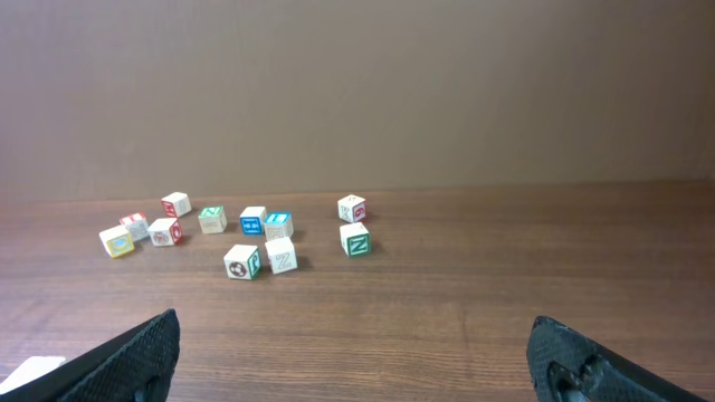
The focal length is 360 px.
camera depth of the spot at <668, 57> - 0.510 meters.
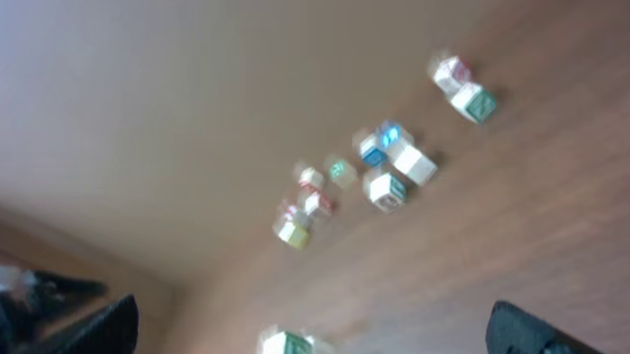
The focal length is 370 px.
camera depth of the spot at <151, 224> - 0.921 meters.
